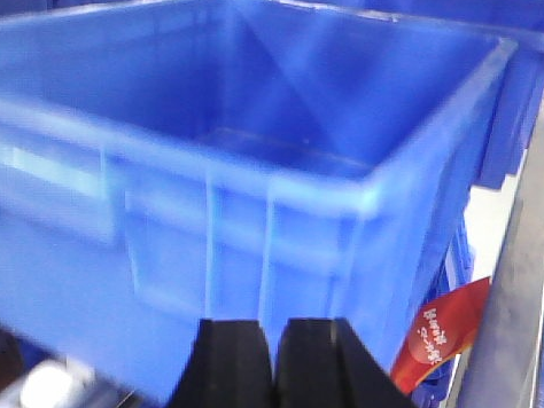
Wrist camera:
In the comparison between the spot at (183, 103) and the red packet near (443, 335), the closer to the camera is the spot at (183, 103).
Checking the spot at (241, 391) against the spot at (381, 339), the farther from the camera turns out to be the spot at (381, 339).
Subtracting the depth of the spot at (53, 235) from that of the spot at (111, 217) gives -2 inches.
